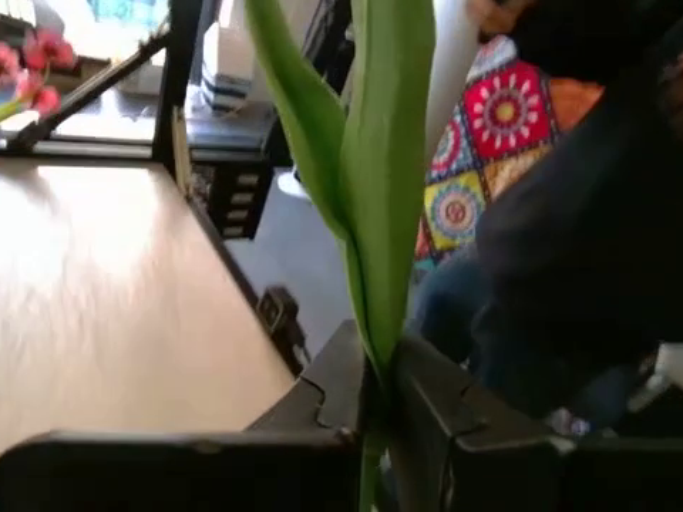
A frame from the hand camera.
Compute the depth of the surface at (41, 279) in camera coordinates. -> ~49.9 centimetres
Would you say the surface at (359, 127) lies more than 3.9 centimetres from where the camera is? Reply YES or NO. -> YES
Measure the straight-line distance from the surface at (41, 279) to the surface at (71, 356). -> ~12.2 centimetres
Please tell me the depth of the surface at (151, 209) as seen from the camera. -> ~68.5 centimetres
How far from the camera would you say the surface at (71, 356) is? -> ~43.2 centimetres
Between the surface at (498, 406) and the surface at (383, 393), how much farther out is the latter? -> ~2.5 centimetres
